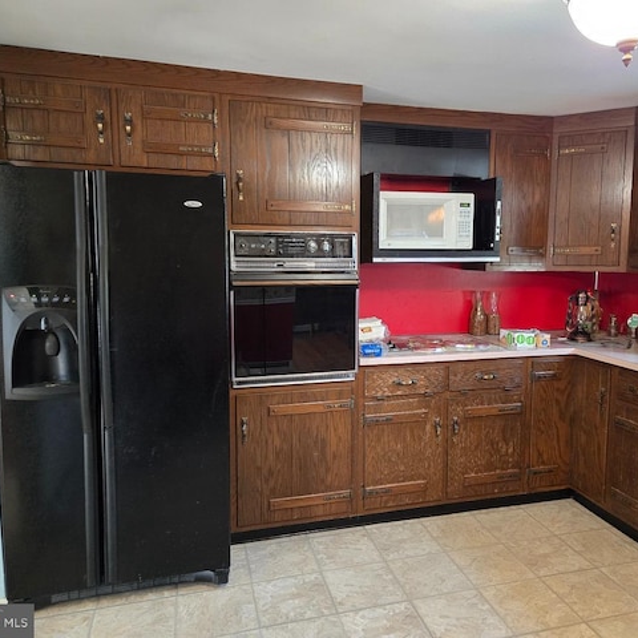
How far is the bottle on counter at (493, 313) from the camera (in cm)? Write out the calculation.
Edge pixels: (493, 290), (493, 335)
Real size ≈ 28.4 cm
Size in pixels = 335 - 290 = 45 px
Focal length ≈ 550 px
Depth = focal length * real size / size in pixels = 550 * 28.4 / 45 = 347.1 cm
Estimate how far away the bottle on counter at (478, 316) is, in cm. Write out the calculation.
Edge pixels: (479, 290), (477, 336)
Real size ≈ 28.9 cm
Size in pixels = sqrt((479 - 477)^2 + (336 - 290)^2) = 46 px
Depth = focal length * real size / size in pixels = 550 * 28.9 / 46 = 345.5 cm
